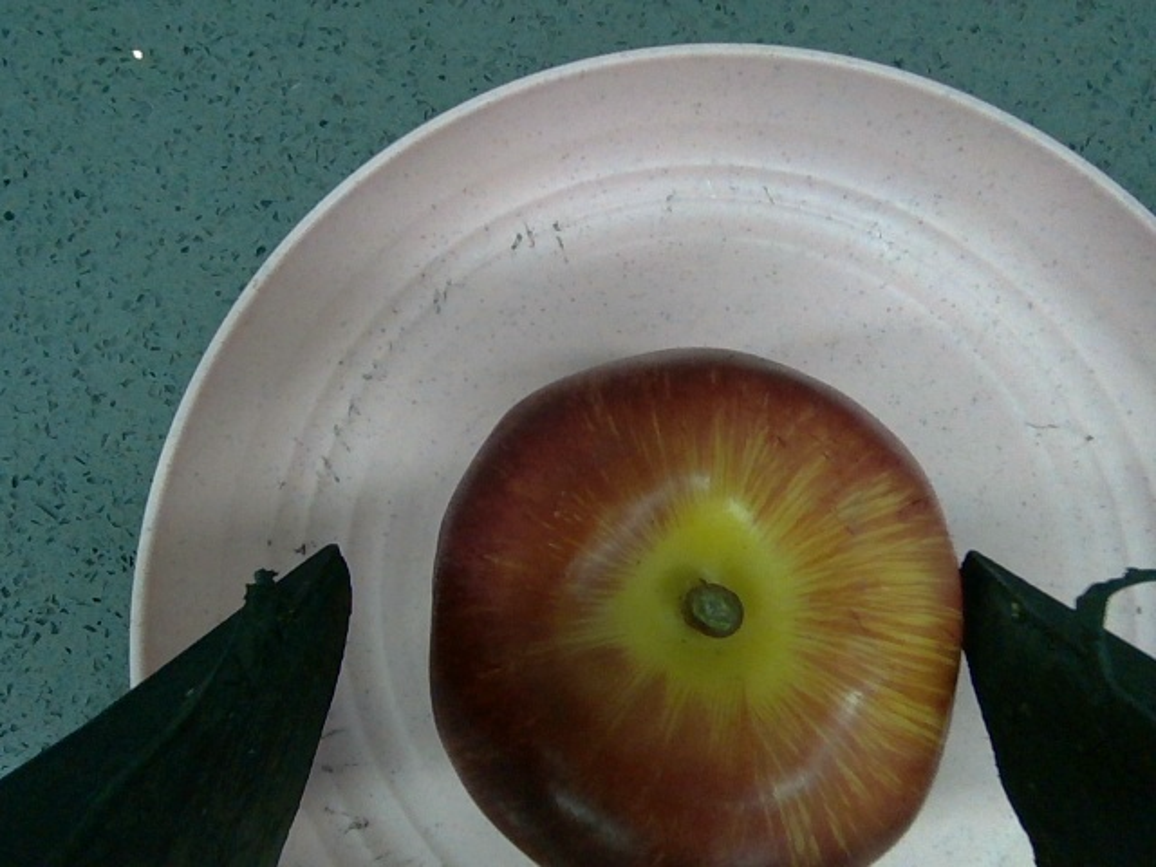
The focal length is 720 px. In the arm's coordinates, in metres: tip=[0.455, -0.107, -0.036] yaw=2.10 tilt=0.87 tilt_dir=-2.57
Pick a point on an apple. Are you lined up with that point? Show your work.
Apple: pixel (696, 636)
Where the gripper would land if lowered straight down: (649, 575)
Offset right in the picture ≈ 0.005 m
Offset up in the picture ≈ -0.010 m
Picture right, in the arm's axes = (cos(yaw), sin(yaw)) = (cos(2.10), sin(2.10)) = (-0.505, 0.863)
Picture up, in the arm's axes = (-sin(yaw), cos(yaw)) = (-0.863, -0.505)
Move = offset right · picture right + offset up · picture up = 0.005 · (-0.505, 0.863) + (-0.010) · (-0.863, -0.505) = (0.006, 0.009) m
Goal = tip + move = (0.455, -0.107) + (0.006, 0.009) = (0.461, -0.098) m
Distance to move = √(0.006² + 0.009²) = 0.011 m
Lined up (within 0.02 m)? 0.011 < 0.02, so yes
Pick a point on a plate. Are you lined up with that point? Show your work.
Plate: pixel (840, 217)
Where the gripper would land if lowered straight down: (649, 575)
Offset right in the picture ≈ 0.048 m
Offset up in the picture ≈ 0.088 m
Picture right, in the arm's axes = (cos(yaw), sin(yaw)) = (cos(2.10), sin(2.10)) = (-0.505, 0.863)
Picture up, in the arm's axes = (-sin(yaw), cos(yaw)) = (-0.863, -0.505)
Move = offset right · picture right + offset up · picture up = 0.048 · (-0.505, 0.863) + 0.088 · (-0.863, -0.505) = (-0.100, -0.003) m
Goal = tip + move = (0.455, -0.107) + (-0.100, -0.003) = (0.355, -0.110) m
Distance to move = √((-0.100)² + (-0.003)²) = 0.100 m
Lined up (within 0.02 m)? 0.100 ≥ 0.02, so no
